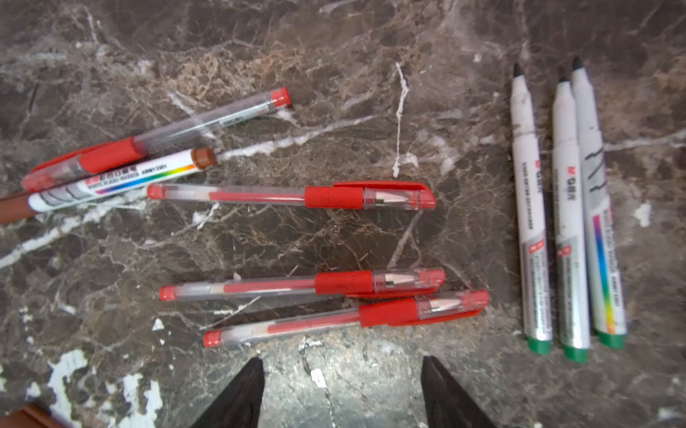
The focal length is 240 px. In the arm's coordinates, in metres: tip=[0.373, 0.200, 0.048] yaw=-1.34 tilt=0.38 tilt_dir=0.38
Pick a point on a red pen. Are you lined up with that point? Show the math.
Red pen: at (451, 305)
Going straight down, the gripper lands at: (341, 308)
Offset right in the picture ≈ 0.055 m
Offset up in the picture ≈ 0.006 m
Picture right, in the arm's axes = (cos(yaw), sin(yaw)) = (cos(-1.34), sin(-1.34)) = (0.229, -0.973)
Picture up, in the arm's axes = (-sin(yaw), cos(yaw)) = (0.973, 0.229)
Move = offset right × picture right + offset up × picture up = 0.055 × (0.229, -0.973) + 0.006 × (0.973, 0.229) = (0.018, -0.052) m
New position = tip + move = (0.373, 0.200) + (0.018, -0.052) = (0.391, 0.148) m
Distance to move = √(0.018² + (-0.052)²) = 0.055 m
Lined up (within 0.02 m)? 0.055 ≥ 0.02, so no
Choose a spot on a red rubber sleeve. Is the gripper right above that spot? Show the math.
Red rubber sleeve: at (337, 283)
Going straight down, the gripper lands at: (341, 308)
Offset right in the picture ≈ -0.003 m
Offset up in the picture ≈ 0.015 m
Picture right, in the arm's axes = (cos(yaw), sin(yaw)) = (cos(-1.34), sin(-1.34)) = (0.229, -0.973)
Picture up, in the arm's axes = (-sin(yaw), cos(yaw)) = (0.973, 0.229)
Move = offset right × picture right + offset up × picture up = -0.003 × (0.229, -0.973) + 0.015 × (0.973, 0.229) = (0.014, 0.006) m
New position = tip + move = (0.373, 0.200) + (0.014, 0.006) = (0.387, 0.206) m
Distance to move = √(0.014² + 0.006²) = 0.015 m
Lined up (within 0.02 m)? 0.015 < 0.02, so yes
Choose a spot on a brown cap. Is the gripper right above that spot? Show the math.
Brown cap: at (203, 156)
Going straight down, the gripper lands at: (341, 308)
Offset right in the picture ≈ -0.070 m
Offset up in the picture ≈ 0.076 m
Picture right, in the arm's axes = (cos(yaw), sin(yaw)) = (cos(-1.34), sin(-1.34)) = (0.229, -0.973)
Picture up, in the arm's axes = (-sin(yaw), cos(yaw)) = (0.973, 0.229)
Move = offset right × picture right + offset up × picture up = -0.070 × (0.229, -0.973) + 0.076 × (0.973, 0.229) = (0.058, 0.086) m
New position = tip + move = (0.373, 0.200) + (0.058, 0.086) = (0.431, 0.286) m
Distance to move = √(0.058² + 0.086²) = 0.104 m
Lined up (within 0.02 m)? 0.104 ≥ 0.02, so no
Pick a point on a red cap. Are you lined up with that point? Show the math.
Red cap: at (213, 336)
Going straight down, the gripper lands at: (341, 308)
Offset right in the picture ≈ -0.070 m
Offset up in the picture ≈ -0.013 m
Picture right, in the arm's axes = (cos(yaw), sin(yaw)) = (cos(-1.34), sin(-1.34)) = (0.229, -0.973)
Picture up, in the arm's axes = (-sin(yaw), cos(yaw)) = (0.973, 0.229)
Move = offset right × picture right + offset up × picture up = -0.070 × (0.229, -0.973) + (-0.013) × (0.973, 0.229) = (-0.029, 0.065) m
New position = tip + move = (0.373, 0.200) + (-0.029, 0.065) = (0.344, 0.265) m
Distance to move = √((-0.029)² + 0.065²) = 0.071 m
Lined up (within 0.02 m)? 0.071 ≥ 0.02, so no
